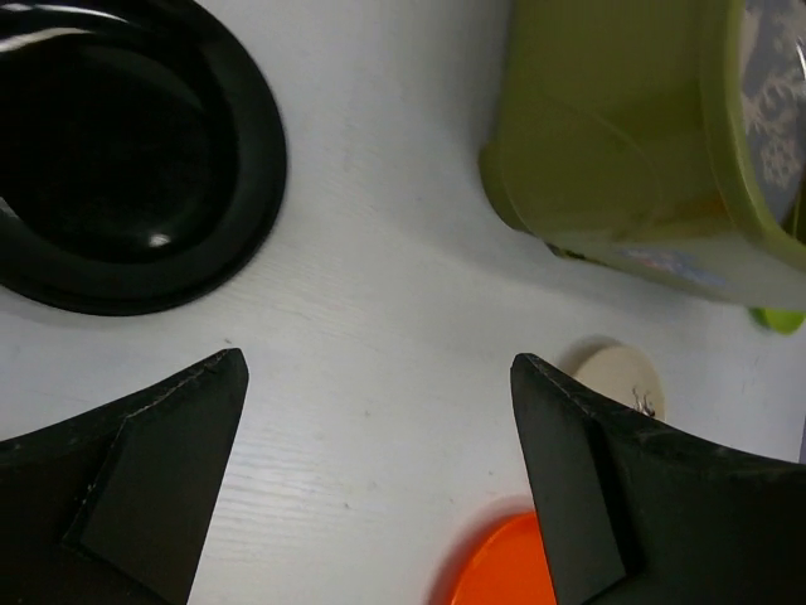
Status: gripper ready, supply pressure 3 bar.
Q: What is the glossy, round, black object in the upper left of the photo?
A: It is a black plate.
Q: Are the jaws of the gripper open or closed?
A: Open.
Q: Question for the scene: gripper goes 20 centimeters ahead in its facing direction — is the black plate at x=120, y=153 still beyond it? True or false?
A: false
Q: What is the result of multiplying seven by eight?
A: Seven multiplied by eight is fifty-six.
Q: How far across, left or right, is the black plate at x=120, y=153 from the jaws in centimeters? No need to be exact. Reply in plain English.
A: Close to 12 centimeters to the left.
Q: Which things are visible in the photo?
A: A black plate, a green container, a beige disc, a partly hidden orange object, a small bright green object and gripper jaws.
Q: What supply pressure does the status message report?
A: 3 bar.
